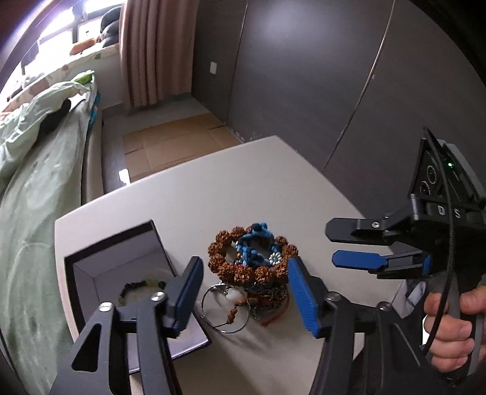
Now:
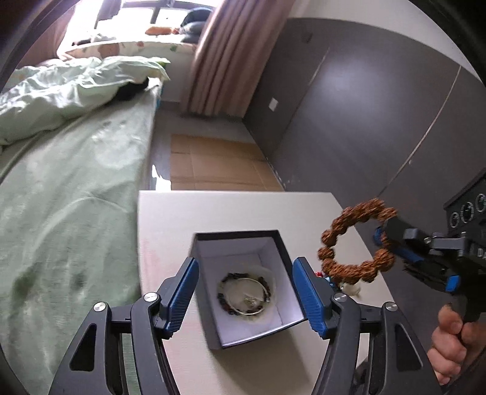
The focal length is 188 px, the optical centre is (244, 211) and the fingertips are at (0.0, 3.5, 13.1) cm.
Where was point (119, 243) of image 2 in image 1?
[48, 279]
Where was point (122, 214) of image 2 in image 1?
[47, 250]
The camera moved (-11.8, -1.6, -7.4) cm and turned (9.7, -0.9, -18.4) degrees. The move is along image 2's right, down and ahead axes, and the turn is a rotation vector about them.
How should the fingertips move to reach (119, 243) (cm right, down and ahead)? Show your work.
Match in image 1: (48, 279)
Lens distortion: too large to triangulate
Depth by eye ≈ 19.3 cm
Right of the camera ≈ -15.6 cm
Down from the camera ≈ 4.0 cm
From the fingertips = (right, down, depth) - fingertips = (-15.6, 4.0, 19.3) - (0.0, 3.5, 13.1) = (-15.6, 0.5, 6.2) cm
Between the fingers? no
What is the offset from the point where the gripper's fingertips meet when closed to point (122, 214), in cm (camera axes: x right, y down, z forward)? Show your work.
Match in image 1: (47, 250)
Lens distortion: too large to triangulate
Depth by eye ≈ 22.1 cm
Right of the camera ≈ -16.9 cm
Down from the camera ≈ 0.5 cm
From the fingertips = (right, down, depth) - fingertips = (-16.9, 0.5, 22.1) - (0.0, 3.5, 13.1) = (-16.9, -3.0, 9.0) cm
Between the fingers? no
